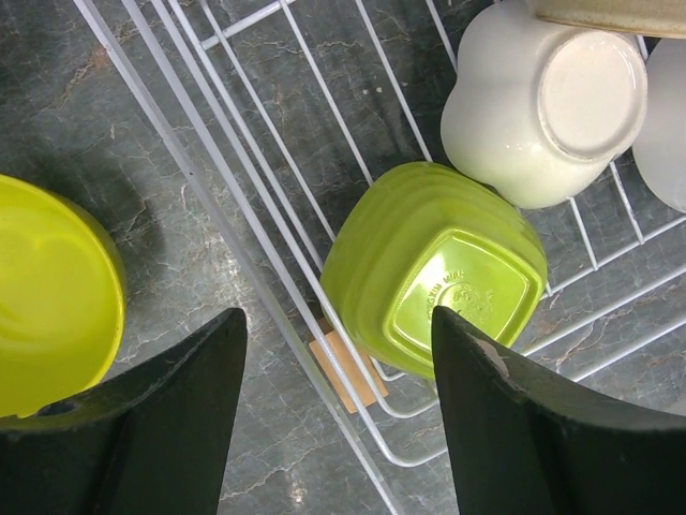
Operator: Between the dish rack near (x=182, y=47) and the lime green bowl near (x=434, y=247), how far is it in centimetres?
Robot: 15.5
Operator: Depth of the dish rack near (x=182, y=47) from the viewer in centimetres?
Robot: 22.4
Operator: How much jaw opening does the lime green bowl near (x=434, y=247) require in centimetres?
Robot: 9.1
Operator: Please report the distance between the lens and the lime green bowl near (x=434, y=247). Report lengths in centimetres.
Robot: 18.4
